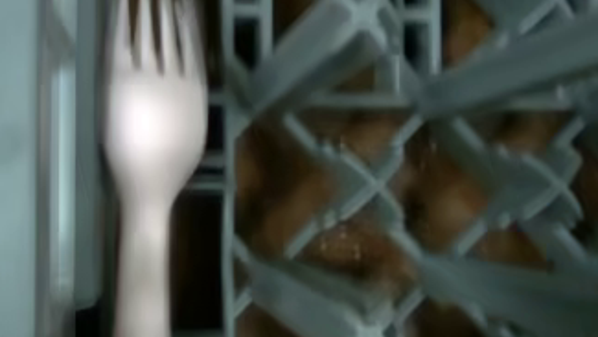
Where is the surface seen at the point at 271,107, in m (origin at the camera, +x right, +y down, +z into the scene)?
(-0.008, -0.016, 0.163)

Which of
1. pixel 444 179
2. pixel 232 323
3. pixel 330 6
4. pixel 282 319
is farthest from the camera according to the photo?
pixel 444 179

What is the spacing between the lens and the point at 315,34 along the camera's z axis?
11.8cm

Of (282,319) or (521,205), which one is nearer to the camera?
(282,319)

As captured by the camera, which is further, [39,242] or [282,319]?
[282,319]

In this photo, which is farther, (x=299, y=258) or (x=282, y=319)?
(x=299, y=258)

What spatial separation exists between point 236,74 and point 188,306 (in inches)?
2.80

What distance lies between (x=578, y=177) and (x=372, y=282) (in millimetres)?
75

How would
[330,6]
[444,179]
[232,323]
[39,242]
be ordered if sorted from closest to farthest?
[39,242]
[330,6]
[232,323]
[444,179]

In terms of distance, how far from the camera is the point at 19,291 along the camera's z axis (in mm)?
81

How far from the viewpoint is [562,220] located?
0.634 ft

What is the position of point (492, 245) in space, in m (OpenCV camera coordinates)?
(0.061, 0.025, 0.206)

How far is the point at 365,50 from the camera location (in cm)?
11.2

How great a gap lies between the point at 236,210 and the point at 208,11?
0.06 meters

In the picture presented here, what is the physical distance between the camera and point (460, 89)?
0.570 feet

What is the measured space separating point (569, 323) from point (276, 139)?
3.57 inches

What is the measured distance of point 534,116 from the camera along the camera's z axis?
8.11 inches

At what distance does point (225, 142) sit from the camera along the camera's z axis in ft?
0.57

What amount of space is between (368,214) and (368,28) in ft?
0.31

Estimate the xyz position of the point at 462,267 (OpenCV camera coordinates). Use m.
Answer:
(0.043, 0.027, 0.170)

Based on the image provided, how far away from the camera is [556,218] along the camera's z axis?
0.634 ft

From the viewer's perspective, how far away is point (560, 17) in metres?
0.20

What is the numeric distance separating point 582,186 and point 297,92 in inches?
4.56
